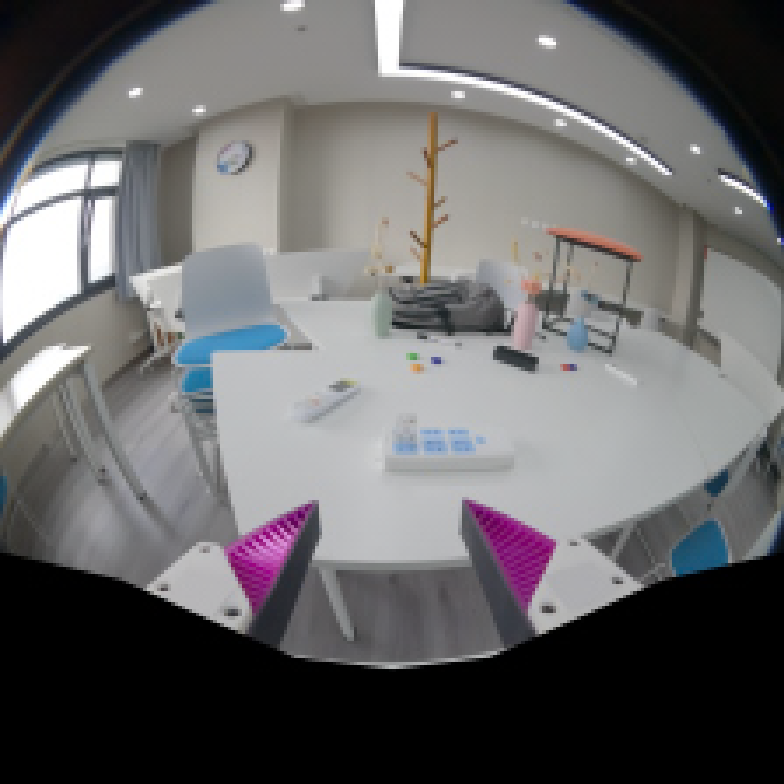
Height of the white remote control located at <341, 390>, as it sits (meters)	0.029
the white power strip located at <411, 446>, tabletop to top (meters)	0.061
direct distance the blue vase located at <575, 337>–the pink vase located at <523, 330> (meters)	0.259
